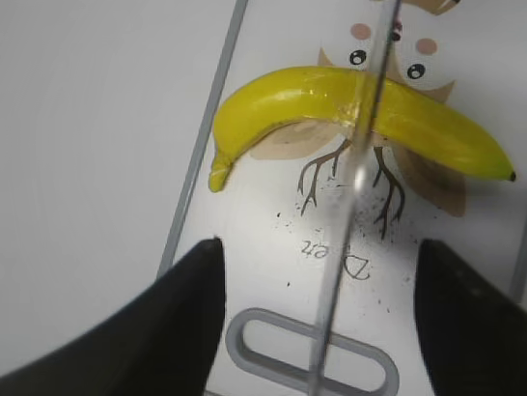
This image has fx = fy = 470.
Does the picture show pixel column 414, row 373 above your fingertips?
no
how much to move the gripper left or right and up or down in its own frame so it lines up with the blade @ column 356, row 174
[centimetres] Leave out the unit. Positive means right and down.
[2.5, 4.8]
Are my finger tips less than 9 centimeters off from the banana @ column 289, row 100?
no
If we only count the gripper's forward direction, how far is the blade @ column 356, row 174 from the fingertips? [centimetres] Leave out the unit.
17.7
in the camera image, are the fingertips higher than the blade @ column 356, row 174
no
